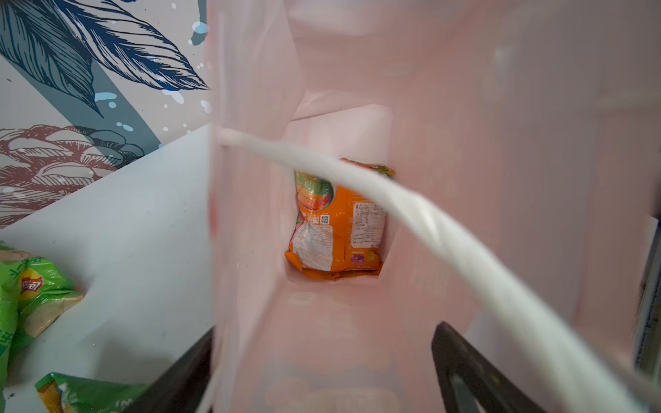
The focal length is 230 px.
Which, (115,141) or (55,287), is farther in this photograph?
(115,141)

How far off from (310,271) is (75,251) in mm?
361

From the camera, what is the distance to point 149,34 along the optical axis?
1.245 ft

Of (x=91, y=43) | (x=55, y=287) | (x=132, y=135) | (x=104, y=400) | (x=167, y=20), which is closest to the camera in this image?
(x=104, y=400)

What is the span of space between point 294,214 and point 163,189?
0.274m

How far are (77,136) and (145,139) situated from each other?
9.2 cm

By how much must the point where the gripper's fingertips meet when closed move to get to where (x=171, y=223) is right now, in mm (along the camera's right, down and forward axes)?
(-251, -17, 277)

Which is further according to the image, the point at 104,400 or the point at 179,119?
the point at 179,119

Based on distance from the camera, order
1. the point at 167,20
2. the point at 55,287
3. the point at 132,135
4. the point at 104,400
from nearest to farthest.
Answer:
1. the point at 104,400
2. the point at 55,287
3. the point at 167,20
4. the point at 132,135

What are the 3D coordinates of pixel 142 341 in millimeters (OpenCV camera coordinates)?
(-229, 161, 284)

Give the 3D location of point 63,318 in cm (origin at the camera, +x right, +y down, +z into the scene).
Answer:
(-34.2, 14.2, 29.8)

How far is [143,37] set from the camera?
0.377m

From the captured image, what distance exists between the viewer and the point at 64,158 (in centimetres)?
38.8

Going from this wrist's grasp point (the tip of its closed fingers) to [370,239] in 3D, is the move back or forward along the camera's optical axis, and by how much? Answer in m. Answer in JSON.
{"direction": "forward", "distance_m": 0.197}

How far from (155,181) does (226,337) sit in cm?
42.6

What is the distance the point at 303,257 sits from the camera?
28.6 cm

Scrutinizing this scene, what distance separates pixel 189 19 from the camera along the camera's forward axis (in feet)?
1.319

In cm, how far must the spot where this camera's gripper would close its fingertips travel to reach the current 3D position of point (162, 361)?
29.3

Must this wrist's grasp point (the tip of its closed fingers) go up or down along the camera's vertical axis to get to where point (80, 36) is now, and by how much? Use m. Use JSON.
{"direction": "up", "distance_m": 0.271}

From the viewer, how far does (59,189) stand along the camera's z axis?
0.406 meters

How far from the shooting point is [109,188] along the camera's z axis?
0.409 metres

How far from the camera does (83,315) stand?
300 millimetres

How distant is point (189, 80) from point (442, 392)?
1.843 ft

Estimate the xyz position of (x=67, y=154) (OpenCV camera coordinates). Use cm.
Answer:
(-43.8, -7.3, 38.8)

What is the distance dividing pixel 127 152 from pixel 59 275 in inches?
9.33

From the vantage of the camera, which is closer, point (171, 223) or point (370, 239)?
point (370, 239)

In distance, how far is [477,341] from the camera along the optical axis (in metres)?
0.168
